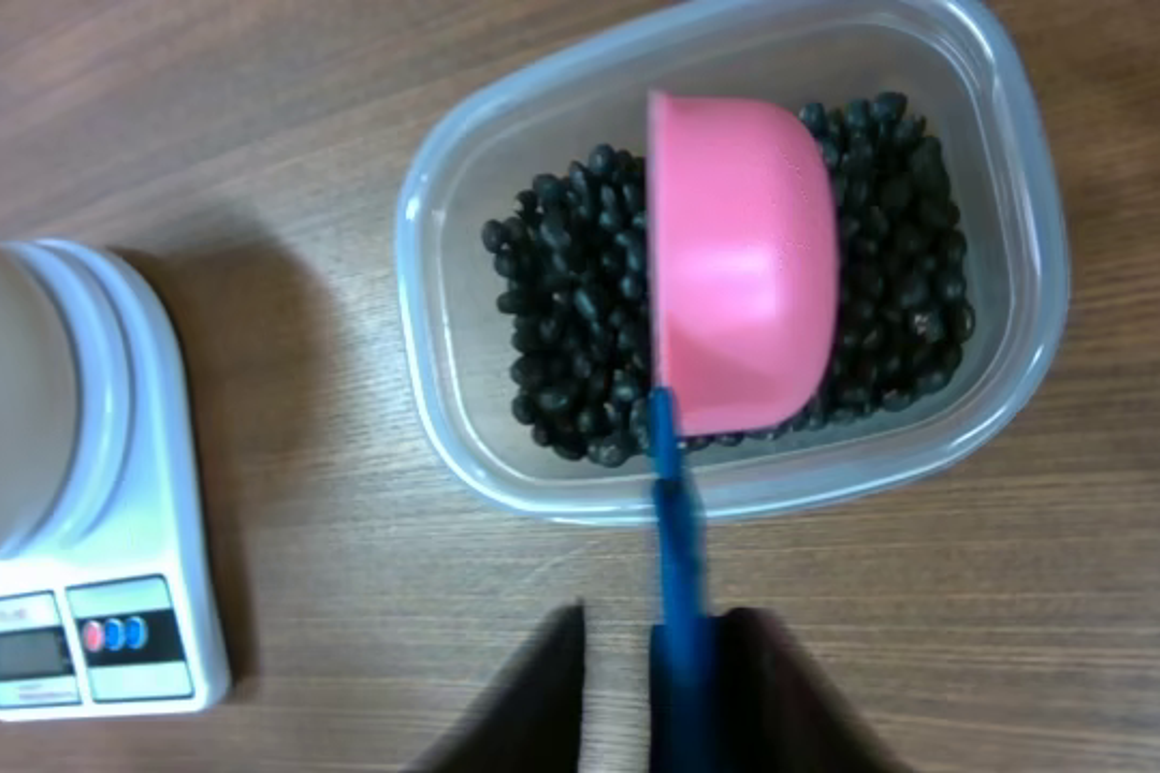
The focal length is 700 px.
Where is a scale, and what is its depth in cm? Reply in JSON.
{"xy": [102, 615], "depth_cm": 30.6}
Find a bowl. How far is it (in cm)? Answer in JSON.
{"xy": [926, 50], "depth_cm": 15.6}
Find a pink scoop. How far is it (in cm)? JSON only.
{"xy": [742, 205], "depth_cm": 15.0}
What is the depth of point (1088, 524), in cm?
20.0
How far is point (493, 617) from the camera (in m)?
0.264
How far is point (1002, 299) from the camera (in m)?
0.155
